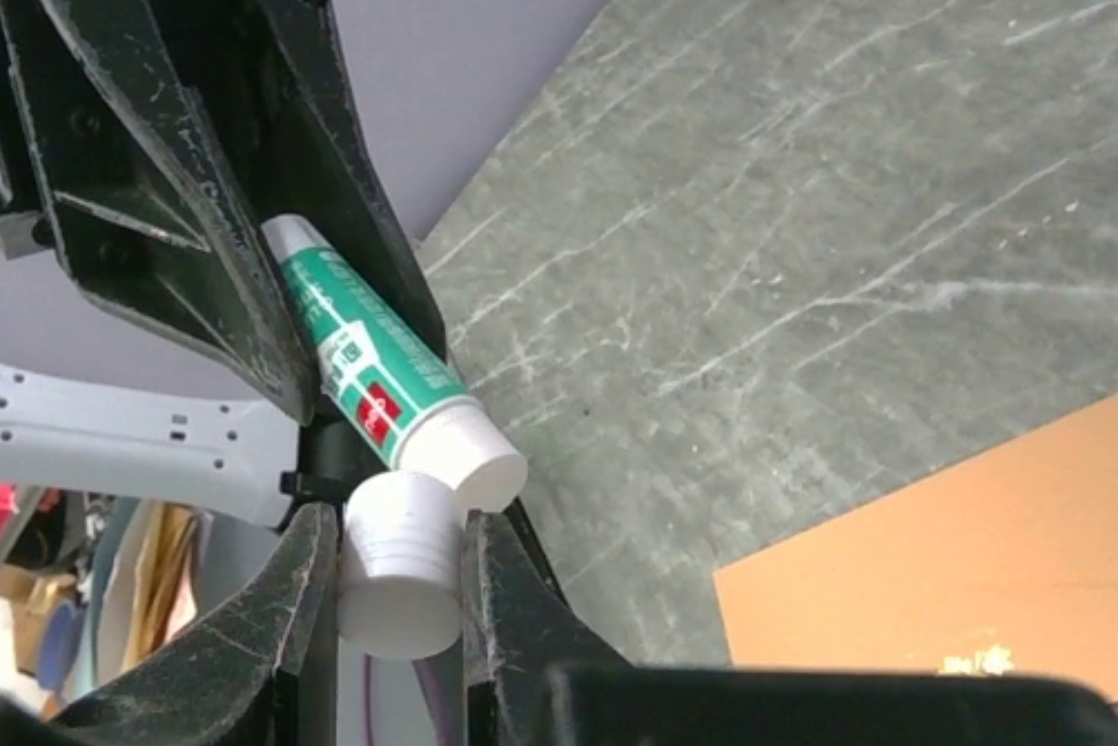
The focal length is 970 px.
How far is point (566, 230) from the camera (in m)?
0.682
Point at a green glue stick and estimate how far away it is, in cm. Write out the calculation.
Location: (408, 406)
Edges: (339, 404), (417, 338)
Apparent span = sqrt((417 - 339)**2 + (404 - 338)**2) = 102 px
Real span ~ 1.8 cm
Distance from the camera = focal length * real span / apparent span = 970 * 1.8 / 102 = 17.1 cm
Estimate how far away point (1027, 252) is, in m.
0.427
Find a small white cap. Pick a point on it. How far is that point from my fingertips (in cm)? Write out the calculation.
Where the fingertips would meet: pixel (418, 529), depth ~ 14.9 cm
Small white cap: pixel (401, 611), depth ~ 13.5 cm
Forward = object depth - fingertip depth = 13.5 - 14.9 = -1.4 cm
Right of the fingertips ~ -0.2 cm
Down from the fingertips ~ 1.0 cm
Distance = sqrt(forward**2 + right**2 + down**2) = sqrt((-1.4)**2 + (-0.2)**2 + 1.0**2) = 1.7 cm
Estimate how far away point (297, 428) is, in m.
0.551
